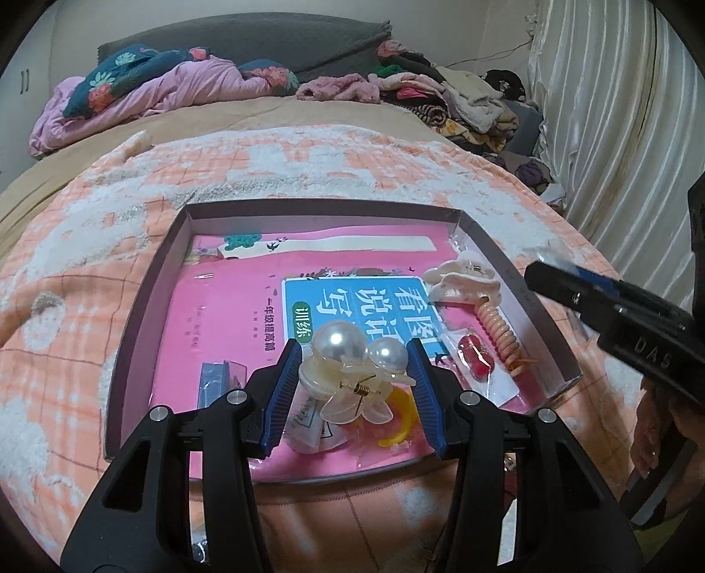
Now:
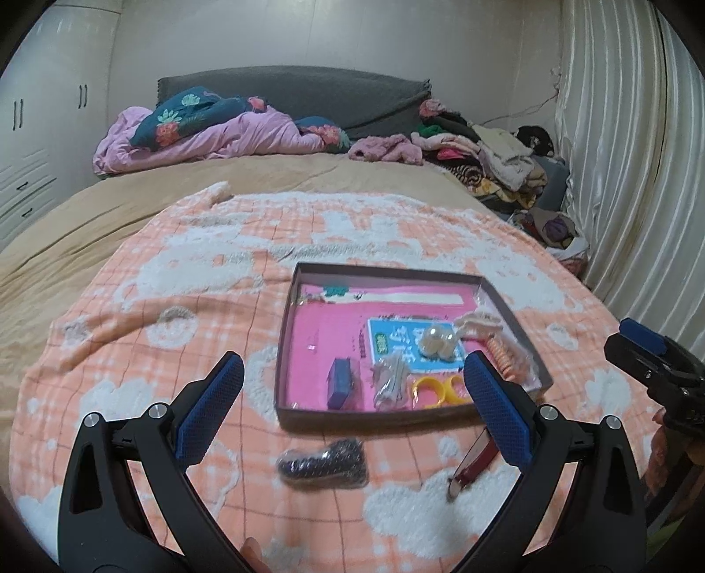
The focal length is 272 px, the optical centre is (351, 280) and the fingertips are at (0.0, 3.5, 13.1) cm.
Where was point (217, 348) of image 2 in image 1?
[79, 346]
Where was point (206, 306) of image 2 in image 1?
[72, 287]
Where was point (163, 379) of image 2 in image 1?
[34, 395]
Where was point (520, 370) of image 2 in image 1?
[531, 352]
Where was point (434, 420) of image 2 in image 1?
[399, 468]
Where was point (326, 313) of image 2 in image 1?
[220, 275]
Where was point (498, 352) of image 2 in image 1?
[496, 324]
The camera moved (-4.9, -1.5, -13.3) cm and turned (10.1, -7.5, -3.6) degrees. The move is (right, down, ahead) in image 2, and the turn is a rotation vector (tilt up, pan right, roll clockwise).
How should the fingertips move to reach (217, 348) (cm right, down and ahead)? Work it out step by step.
In image 1: (79, 346)
Lens distortion: too large to triangulate
Depth by eye: about 27.6 cm
Right of the camera: about -15.2 cm
Down from the camera: about 7.7 cm
Offset = (right, down, depth) - fingertips = (-15.2, 7.7, 27.6) - (0.0, 3.5, 13.1) = (-15.2, 4.2, 14.5) cm
Between the fingers? no
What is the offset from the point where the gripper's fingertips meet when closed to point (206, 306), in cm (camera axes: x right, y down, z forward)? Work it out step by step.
In image 1: (72, 287)
Lens distortion: too large to triangulate
Depth by eye: about 30.9 cm
Right of the camera: about -18.3 cm
Down from the camera: about 3.3 cm
Offset = (right, down, depth) - fingertips = (-18.3, 3.3, 30.9) - (0.0, 3.5, 13.1) = (-18.3, -0.2, 17.8) cm
Between the fingers? no
